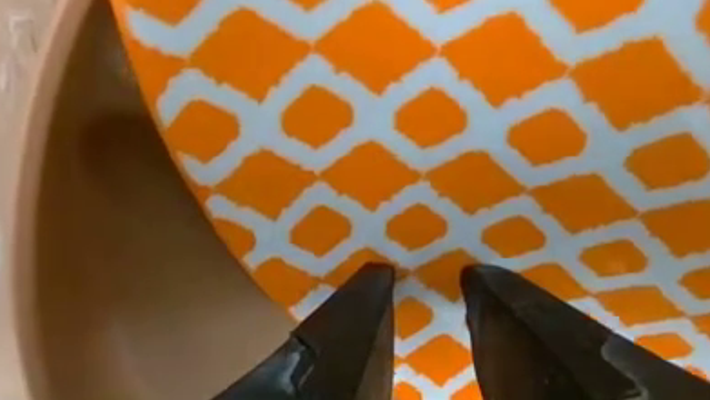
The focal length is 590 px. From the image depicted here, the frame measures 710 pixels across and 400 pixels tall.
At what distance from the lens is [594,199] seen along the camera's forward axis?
0.307 feet

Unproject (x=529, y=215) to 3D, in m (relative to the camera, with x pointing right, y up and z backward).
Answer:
(0.029, -0.003, -0.099)

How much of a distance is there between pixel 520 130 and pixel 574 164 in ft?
0.033

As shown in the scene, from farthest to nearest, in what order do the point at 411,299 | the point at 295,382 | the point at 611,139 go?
the point at 411,299, the point at 611,139, the point at 295,382

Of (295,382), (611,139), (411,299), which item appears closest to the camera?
(295,382)

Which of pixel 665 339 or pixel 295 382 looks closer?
pixel 295 382

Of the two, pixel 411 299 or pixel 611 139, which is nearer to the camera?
pixel 611 139

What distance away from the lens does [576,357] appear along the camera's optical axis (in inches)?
2.69

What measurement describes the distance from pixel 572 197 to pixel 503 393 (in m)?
0.033

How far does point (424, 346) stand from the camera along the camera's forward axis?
0.399 feet

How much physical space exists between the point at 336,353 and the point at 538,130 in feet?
0.148

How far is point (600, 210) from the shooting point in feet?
0.310

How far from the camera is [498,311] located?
0.294ft

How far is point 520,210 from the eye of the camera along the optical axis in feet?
0.324

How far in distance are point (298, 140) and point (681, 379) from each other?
0.216ft

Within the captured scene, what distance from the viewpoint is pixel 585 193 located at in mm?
93

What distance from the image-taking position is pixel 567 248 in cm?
10.1

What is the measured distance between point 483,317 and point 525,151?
28 mm

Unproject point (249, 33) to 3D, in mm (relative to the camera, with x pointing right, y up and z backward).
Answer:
(-16, 26, -92)

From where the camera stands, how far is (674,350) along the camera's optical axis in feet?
0.355

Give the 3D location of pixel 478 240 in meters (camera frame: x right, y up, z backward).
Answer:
(0.022, -0.007, -0.106)

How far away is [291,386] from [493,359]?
43 mm

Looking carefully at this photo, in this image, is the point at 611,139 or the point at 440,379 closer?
the point at 611,139
